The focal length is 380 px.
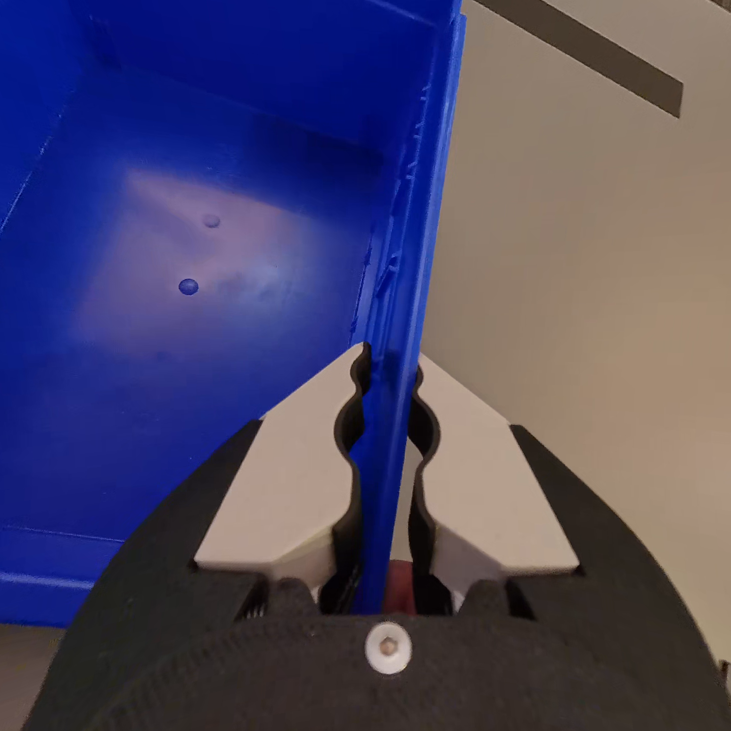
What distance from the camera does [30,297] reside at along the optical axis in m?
0.198

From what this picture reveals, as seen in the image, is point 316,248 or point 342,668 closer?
point 342,668

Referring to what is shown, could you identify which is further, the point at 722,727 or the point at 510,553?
the point at 510,553

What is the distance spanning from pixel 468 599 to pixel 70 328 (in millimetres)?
219

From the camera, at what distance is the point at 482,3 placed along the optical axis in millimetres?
334

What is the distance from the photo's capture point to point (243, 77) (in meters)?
0.237

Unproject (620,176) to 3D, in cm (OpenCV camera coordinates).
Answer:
(21.0, -15.3, 30.7)

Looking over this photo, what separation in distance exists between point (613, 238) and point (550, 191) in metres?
0.061

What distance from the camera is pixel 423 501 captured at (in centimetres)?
7.2

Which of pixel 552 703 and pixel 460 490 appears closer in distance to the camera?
pixel 552 703

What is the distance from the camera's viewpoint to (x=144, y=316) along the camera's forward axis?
204mm

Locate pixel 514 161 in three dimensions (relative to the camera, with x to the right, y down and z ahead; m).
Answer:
(0.116, -0.153, 0.291)

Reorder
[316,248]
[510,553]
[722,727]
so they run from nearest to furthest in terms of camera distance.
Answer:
1. [722,727]
2. [510,553]
3. [316,248]

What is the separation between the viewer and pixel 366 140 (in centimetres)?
25.6

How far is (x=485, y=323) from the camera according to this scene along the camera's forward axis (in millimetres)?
246

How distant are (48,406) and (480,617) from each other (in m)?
0.210

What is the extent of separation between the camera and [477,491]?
74mm

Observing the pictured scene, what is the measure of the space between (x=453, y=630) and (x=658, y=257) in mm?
348

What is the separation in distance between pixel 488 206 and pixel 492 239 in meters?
0.026

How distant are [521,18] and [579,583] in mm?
448

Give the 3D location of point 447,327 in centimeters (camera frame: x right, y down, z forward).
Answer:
(5.4, -2.3, 24.0)

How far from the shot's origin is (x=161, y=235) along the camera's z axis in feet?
0.717

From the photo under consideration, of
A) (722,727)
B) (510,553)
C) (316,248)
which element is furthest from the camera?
(316,248)
